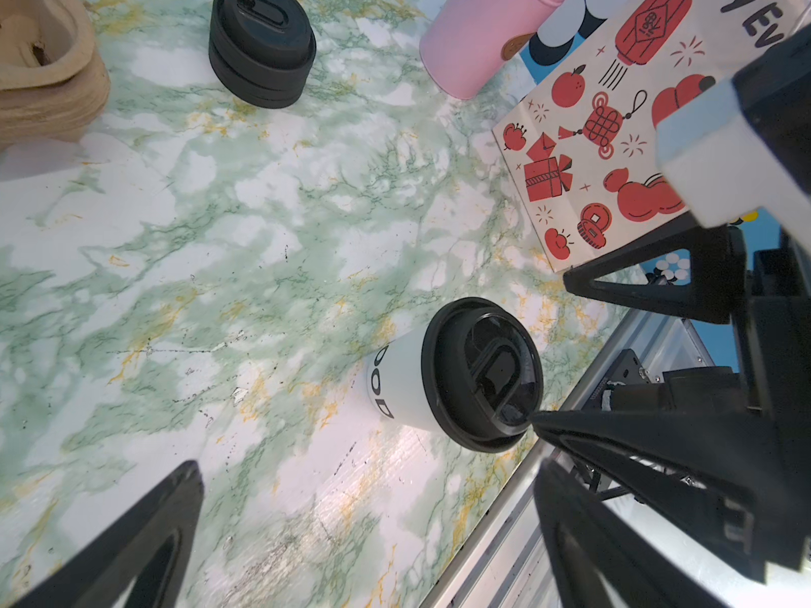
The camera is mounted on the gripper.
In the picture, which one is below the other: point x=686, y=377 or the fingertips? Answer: the fingertips
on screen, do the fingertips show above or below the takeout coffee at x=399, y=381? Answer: below
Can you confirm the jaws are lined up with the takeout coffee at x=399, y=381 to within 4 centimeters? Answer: no
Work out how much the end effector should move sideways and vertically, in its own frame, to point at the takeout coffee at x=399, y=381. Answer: 2.4 centimeters to the right, then 7.4 centimeters down
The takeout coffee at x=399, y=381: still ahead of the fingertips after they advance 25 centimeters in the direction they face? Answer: no
